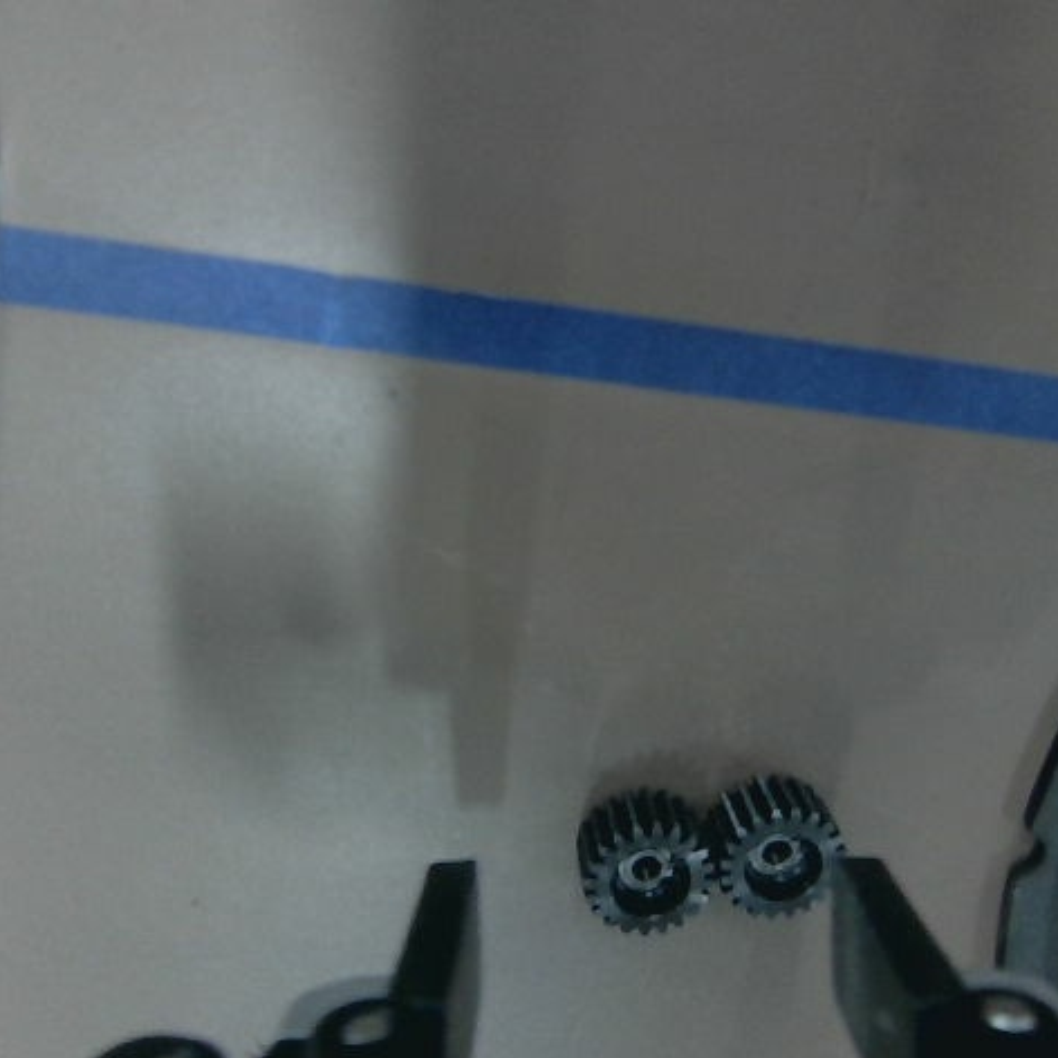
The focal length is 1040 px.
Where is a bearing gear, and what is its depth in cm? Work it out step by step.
Position in the image: (639, 841)
Opposite edges: (623, 794), (661, 928)
Span in pixels = √((661 - 623)² + (928 - 794)²) = 139 px
Actual span ≈ 2.3 cm
Depth = focal length × actual span / span in pixels = 1040 × 2.3 / 139 = 17.2 cm
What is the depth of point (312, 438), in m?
0.148
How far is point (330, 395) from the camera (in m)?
0.146
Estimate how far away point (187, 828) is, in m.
0.167
